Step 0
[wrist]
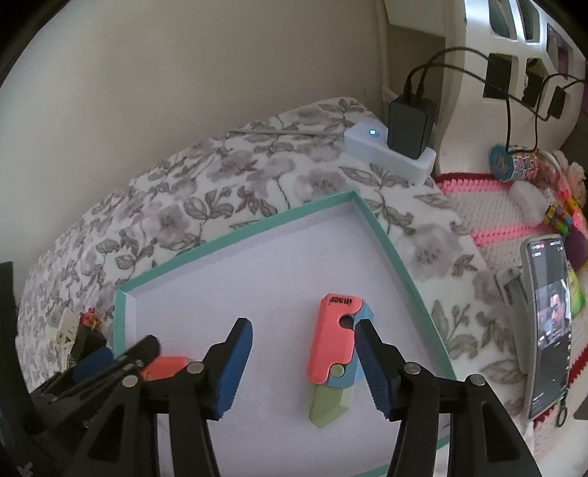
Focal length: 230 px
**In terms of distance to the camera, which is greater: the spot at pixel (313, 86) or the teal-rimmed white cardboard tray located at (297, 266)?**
spot at pixel (313, 86)

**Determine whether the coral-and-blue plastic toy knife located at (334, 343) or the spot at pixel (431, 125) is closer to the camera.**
coral-and-blue plastic toy knife located at (334, 343)

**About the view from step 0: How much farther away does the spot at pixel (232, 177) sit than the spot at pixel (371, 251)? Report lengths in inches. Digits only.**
4

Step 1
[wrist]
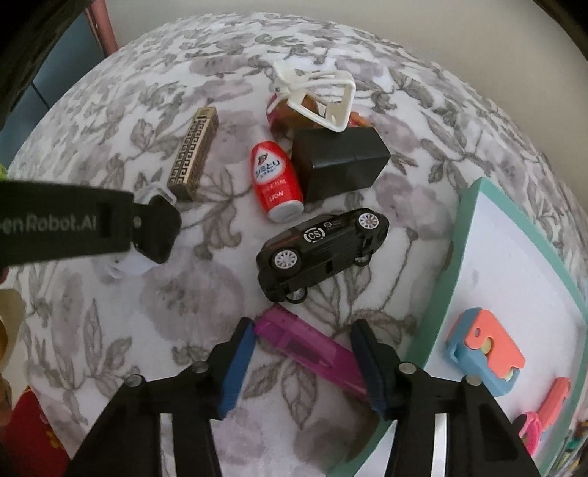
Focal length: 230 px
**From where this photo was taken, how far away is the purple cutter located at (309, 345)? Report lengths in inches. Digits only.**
4

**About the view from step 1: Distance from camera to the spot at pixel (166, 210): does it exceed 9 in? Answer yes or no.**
No.

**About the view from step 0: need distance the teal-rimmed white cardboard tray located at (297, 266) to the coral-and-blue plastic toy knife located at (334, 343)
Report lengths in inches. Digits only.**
3

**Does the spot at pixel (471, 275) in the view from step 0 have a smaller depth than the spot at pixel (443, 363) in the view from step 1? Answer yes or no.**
No.

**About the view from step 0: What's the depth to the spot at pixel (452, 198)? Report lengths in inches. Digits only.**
9

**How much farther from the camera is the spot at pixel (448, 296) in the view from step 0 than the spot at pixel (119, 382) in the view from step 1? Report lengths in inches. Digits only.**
3

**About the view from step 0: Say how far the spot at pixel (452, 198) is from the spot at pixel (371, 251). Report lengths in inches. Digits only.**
6

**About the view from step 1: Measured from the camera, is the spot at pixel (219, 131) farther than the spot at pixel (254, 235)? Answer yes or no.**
Yes.

